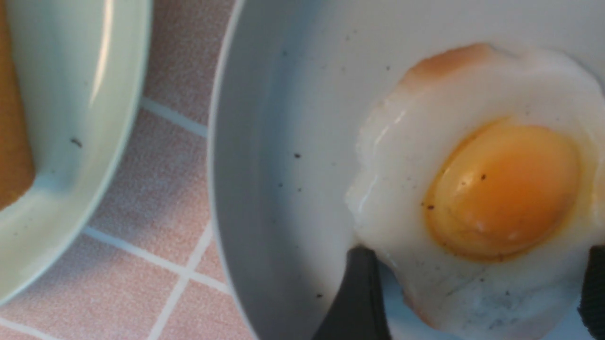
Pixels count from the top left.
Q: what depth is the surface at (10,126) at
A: about 95mm
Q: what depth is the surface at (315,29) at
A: about 96mm
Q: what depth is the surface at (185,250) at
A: about 122mm
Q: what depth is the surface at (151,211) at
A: about 118mm
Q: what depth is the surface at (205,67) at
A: about 105mm
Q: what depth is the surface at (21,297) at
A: about 124mm
